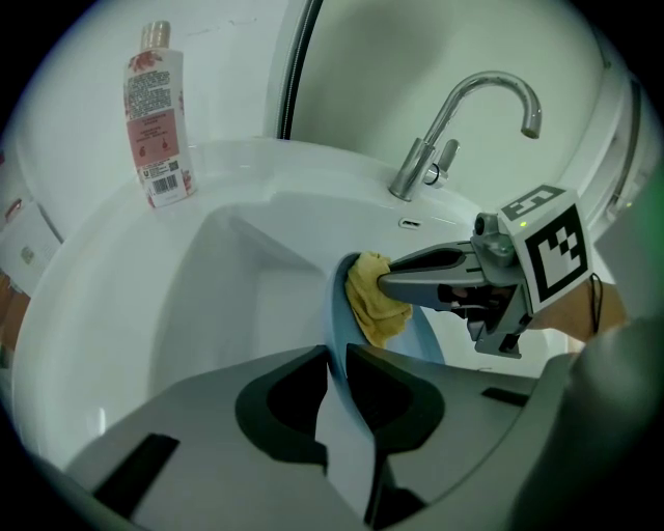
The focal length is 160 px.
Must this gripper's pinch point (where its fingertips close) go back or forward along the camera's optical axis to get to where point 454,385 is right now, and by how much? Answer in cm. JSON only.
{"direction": "back", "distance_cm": 6.6}

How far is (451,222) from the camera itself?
11.00 inches

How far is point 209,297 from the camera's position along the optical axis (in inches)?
5.13

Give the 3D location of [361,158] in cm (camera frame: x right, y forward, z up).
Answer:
(4.9, 24.5, 19.4)

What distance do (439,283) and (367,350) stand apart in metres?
0.078

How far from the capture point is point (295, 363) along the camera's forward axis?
0.246 feet

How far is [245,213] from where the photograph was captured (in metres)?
0.176

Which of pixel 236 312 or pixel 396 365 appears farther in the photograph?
pixel 236 312

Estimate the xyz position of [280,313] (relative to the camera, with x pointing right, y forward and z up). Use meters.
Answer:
(-0.076, 0.212, -0.067)

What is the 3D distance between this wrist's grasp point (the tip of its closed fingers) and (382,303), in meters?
0.069

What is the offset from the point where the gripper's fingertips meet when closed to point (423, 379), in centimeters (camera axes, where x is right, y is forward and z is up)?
(3.1, -5.6, 0.4)

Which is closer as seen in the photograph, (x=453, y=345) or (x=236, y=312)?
(x=236, y=312)

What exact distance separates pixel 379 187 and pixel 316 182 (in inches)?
4.77

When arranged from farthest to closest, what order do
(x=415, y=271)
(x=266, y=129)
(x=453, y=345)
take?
(x=453, y=345) → (x=266, y=129) → (x=415, y=271)

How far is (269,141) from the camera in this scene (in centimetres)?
19.3

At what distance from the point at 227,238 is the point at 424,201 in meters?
0.365

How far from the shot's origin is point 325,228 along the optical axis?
0.223m

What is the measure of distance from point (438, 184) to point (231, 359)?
16.72 inches

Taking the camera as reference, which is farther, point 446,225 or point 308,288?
point 446,225

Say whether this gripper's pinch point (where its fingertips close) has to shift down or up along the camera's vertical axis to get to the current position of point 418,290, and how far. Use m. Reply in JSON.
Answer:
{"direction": "up", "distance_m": 0.032}

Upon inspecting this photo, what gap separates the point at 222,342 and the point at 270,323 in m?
0.070

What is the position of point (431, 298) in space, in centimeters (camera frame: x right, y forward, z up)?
(8.5, 12.4, -2.8)

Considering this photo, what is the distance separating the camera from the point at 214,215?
5.86 inches

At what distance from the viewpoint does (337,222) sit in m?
0.222

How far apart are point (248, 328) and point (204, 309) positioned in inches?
2.89

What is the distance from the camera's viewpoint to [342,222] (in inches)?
8.81

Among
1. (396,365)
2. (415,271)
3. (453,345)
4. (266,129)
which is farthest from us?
(453,345)
